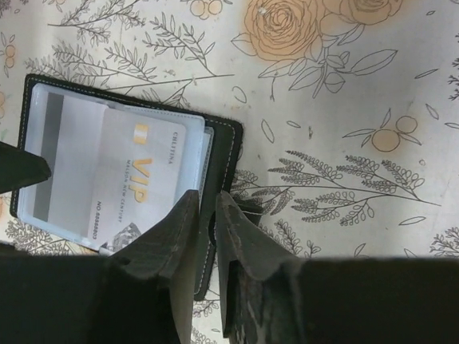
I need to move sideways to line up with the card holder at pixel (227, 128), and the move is 11 mm to the right.
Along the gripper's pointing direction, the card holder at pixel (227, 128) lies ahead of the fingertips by 47 mm.
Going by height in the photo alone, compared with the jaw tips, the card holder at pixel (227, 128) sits higher.
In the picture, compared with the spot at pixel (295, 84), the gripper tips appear lower.
